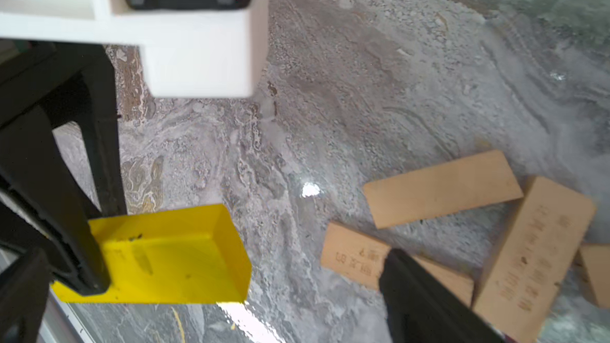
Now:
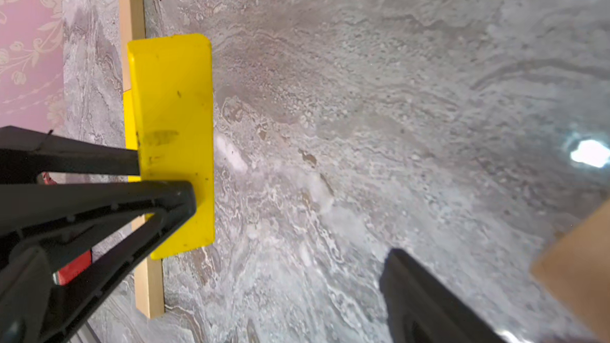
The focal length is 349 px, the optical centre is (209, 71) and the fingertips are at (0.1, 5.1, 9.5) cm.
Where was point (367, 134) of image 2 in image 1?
[317, 97]
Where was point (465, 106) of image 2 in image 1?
[374, 113]
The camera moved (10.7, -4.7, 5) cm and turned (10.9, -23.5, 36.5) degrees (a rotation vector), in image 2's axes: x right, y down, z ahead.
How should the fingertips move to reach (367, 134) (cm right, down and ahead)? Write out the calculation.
In image 1: (317, 97)
Lens distortion: small
Without the rotation = (317, 97) rotated by (-10.9, 23.5, -36.5) degrees = (517, 34)
Parallax in x = 517 − 367 = 150 px
Pixels from centre = 517 − 209 = 308 px
Depth = (focal length × move right − pixels from centre × move ahead) / parallax = (349 × 10.7 − 308 × 5) / 150 = (3734.3 − 1540) / 150 = 2194.3 / 150 = 14.6 cm
Right of the camera ≈ 6.6 cm
Down from the camera ≈ 2.4 cm
From the fingertips = (right, down, depth) − fingertips = (6.6, 2.4, 14.6) − (0.1, 5.1, 9.5) = (6.5, -2.7, 5.1) cm
Would closing now pinch that exact spot? no
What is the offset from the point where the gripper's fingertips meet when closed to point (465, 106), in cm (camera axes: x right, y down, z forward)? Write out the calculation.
In image 1: (374, 113)
Lens distortion: small
Without the rotation = (374, 113) rotated by (-10.9, 23.5, -36.5) degrees = (614, 0)
Parallax in x = 614 − 465 = 149 px
Pixels from centre = 614 − 209 = 405 px
Depth = (focal length × move right − pixels from centre × move ahead) / parallax = (349 × 10.7 − 405 × 5) / 149 = (3734.3 − 2025) / 149 = 1709.3 / 149 = 11.5 cm
Right of the camera = (x − centre x) × depth / focal length = (465 − 209) × 11.5 / 349 = 8.4 cm
Down from the camera = (y − centre y) × depth / focal length = (106 − 71) × 11.5 / 349 = 1.2 cm
From the fingertips = (right, down, depth) − fingertips = (8.4, 1.2, 11.5) − (0.1, 5.1, 9.5) = (8.3, -3.9, 2.0) cm
Would closing now pinch that exact spot? no
